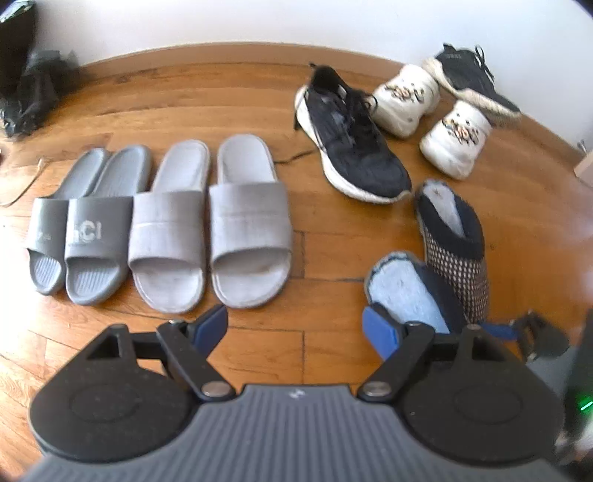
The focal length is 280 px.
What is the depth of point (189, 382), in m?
0.063
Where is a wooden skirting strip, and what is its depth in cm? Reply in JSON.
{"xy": [227, 52], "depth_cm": 49.0}
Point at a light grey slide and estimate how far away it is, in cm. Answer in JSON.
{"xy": [250, 216], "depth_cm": 29.6}
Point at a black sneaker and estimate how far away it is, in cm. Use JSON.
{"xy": [359, 164], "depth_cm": 34.1}
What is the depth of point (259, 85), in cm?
47.7
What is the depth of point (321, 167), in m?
0.395
